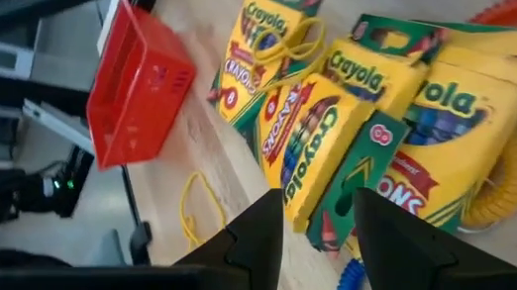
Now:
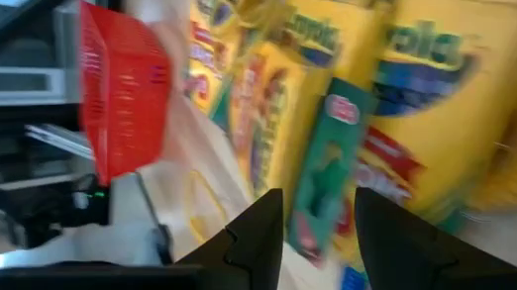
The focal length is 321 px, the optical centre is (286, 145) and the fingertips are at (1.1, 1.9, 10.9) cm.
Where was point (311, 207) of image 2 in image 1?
[336, 206]
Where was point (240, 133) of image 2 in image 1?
[270, 141]
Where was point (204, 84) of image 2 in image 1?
[232, 96]
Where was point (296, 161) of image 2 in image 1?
[331, 168]
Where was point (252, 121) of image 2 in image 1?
[289, 132]
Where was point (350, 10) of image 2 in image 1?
[394, 65]
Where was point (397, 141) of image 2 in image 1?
[418, 162]
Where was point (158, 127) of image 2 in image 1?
[167, 126]
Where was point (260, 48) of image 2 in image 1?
[307, 76]
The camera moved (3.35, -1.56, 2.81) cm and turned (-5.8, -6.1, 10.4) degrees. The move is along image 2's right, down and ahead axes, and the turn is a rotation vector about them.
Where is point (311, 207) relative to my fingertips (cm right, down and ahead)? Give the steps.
Match in image 1: (336, 206)
Lens distortion: small
With the camera's turn undone = (336, 206) rotated by (5.8, 6.1, -10.4) degrees = (378, 161)
Parallax in x = 378 − 311 = 67 px
Pixels from centre = 378 − 286 = 92 px
Depth = (focal length × move right − pixels from centre × move ahead) ÷ parallax = (321 × 3.35 − 92 × 2.81) ÷ 67 = (1075.35 − 258.52) ÷ 67 = 816.83 ÷ 67 = 12.2 cm
Right of the camera = (x − centre x) × depth ÷ focal length = (311 − 286) × 12.2 ÷ 321 = 1.0 cm
Down from the camera = (y − centre y) × depth ÷ focal length = (207 − 145) × 12.2 ÷ 321 = 2.4 cm
From the fingertips = (right, down, depth) − fingertips = (1.0, 2.4, 12.2) − (1.1, 1.9, 10.9) = (-0.1, 0.5, 1.3) cm
Between the fingers? maybe
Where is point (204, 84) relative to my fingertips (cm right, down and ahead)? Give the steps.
Match in image 1: (232, 96)
Lens distortion: small
With the camera's turn undone = (232, 96) rotated by (5.8, 6.1, -10.4) degrees = (255, 71)
Parallax in x = 255 − 204 = 51 px
Pixels from centre = 255 − 286 = -31 px
Depth = (focal length × move right − pixels from centre × move ahead) ÷ parallax = (321 × 3.35 − (-31) × 2.81) ÷ 51 = (1075.35 − (-87.11)) ÷ 51 = 1162.46 ÷ 51 = 22.8 cm
Right of the camera = (x − centre x) × depth ÷ focal length = (204 − 286) × 22.8 ÷ 321 = -5.8 cm
Down from the camera = (y − centre y) × depth ÷ focal length = (84 − 145) × 22.8 ÷ 321 = -4.3 cm
From the fingertips = (right, down, depth) − fingertips = (-5.8, -4.3, 22.8) − (1.1, 1.9, 10.9) = (-6.9, -6.2, 11.9) cm
Between the fingers? no
